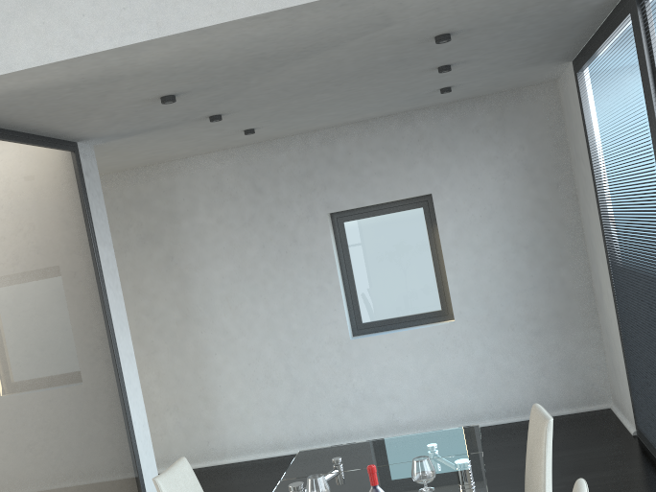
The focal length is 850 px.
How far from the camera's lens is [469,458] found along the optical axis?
370 cm

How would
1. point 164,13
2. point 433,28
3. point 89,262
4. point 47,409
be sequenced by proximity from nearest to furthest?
point 164,13 < point 433,28 < point 47,409 < point 89,262

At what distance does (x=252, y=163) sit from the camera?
7325mm

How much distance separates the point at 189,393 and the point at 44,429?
3.10 metres

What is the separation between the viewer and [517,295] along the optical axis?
7.04 m

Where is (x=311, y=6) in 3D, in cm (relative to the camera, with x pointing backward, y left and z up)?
(-334, 7, 93)

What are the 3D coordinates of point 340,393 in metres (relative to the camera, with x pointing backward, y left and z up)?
(-7.29, -0.11, -1.27)

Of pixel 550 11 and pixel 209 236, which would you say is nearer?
pixel 550 11

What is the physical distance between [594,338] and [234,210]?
3.20m

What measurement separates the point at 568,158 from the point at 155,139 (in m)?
3.30

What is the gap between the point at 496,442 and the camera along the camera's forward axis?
6549mm

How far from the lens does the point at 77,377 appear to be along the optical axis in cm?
489

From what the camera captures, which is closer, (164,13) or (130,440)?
(164,13)

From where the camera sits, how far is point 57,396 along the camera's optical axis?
15.1 ft

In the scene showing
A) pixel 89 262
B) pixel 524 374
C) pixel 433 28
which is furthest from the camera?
pixel 524 374

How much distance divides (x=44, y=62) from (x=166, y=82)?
0.85 m

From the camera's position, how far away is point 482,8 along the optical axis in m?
3.93

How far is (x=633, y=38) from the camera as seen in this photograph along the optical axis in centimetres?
425

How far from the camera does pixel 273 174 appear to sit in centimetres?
730

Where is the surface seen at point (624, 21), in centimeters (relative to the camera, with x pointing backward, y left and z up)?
(-430, -148, 112)

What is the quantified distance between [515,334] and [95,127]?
12.6 feet

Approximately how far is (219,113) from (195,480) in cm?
255

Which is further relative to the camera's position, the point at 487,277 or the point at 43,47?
the point at 487,277
